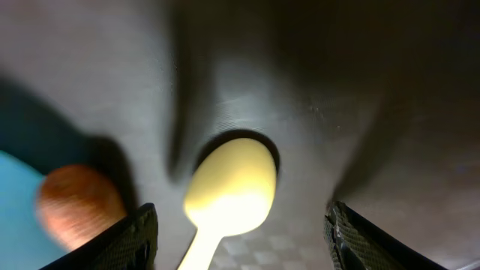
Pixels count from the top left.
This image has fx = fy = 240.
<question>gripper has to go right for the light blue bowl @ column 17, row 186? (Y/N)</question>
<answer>N</answer>
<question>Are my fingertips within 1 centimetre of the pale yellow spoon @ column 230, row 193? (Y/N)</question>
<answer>N</answer>
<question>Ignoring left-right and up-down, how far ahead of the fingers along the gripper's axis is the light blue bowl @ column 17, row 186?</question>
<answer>0.4 inches</answer>
